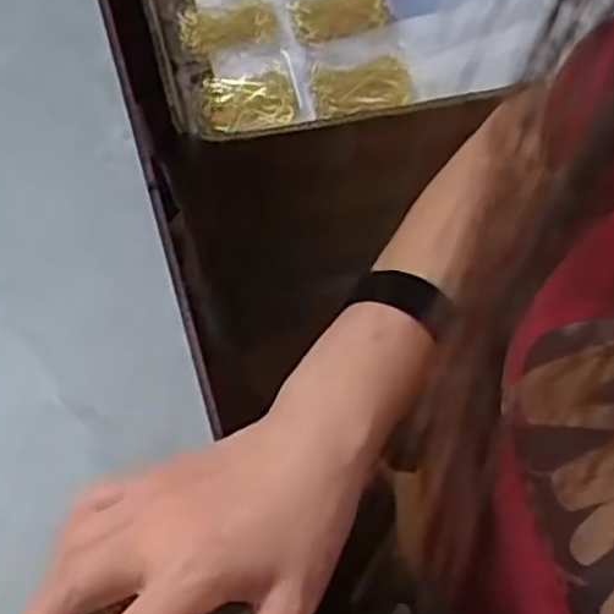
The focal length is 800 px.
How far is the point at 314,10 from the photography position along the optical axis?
59.7 cm

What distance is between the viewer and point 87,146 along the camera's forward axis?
0.459 meters

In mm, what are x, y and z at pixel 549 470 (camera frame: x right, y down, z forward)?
(96, 64, 316)

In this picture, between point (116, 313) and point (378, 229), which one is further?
point (378, 229)

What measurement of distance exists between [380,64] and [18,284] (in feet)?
1.046

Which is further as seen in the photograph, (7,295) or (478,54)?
(478,54)

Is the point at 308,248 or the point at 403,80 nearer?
the point at 403,80

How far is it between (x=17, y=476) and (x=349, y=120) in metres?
0.311

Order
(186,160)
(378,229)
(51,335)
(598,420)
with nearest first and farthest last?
(598,420) → (51,335) → (186,160) → (378,229)

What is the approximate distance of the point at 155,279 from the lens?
1.361ft

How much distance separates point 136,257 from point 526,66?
34.5cm

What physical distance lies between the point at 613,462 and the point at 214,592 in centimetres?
15.6

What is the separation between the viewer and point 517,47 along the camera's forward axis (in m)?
0.604

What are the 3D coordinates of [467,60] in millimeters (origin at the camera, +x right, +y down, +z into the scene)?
(123, -188, 601)

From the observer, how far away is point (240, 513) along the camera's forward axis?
0.317 meters

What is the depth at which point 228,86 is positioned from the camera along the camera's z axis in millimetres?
593

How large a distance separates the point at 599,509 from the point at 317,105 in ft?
1.215

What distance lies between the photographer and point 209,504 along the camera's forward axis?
1.055 ft

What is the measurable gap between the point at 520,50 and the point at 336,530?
42.3 centimetres

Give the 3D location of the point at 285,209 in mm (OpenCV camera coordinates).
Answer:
(-18, -81, 664)

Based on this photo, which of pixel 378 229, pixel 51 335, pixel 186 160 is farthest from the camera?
pixel 378 229

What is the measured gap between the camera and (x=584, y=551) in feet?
0.998

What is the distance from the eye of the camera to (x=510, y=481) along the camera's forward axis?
1.163 ft
